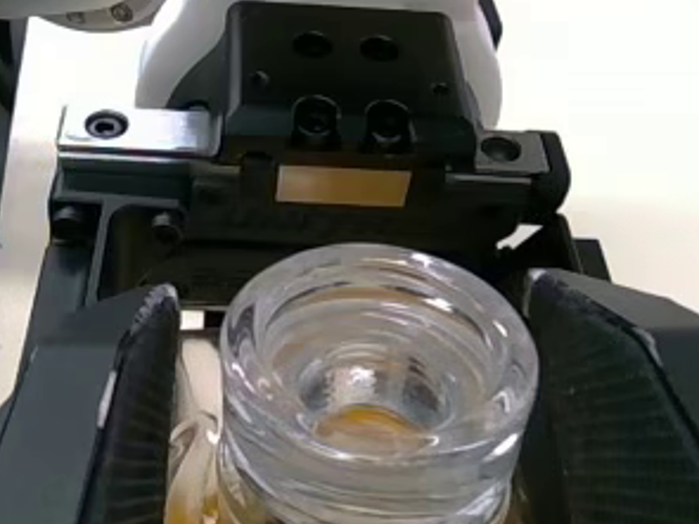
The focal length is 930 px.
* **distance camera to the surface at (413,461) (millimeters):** 84
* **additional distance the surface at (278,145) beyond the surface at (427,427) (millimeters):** 38
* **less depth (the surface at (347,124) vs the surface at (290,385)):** surface at (290,385)
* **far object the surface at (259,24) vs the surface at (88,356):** surface at (259,24)
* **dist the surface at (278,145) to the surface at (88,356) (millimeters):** 59
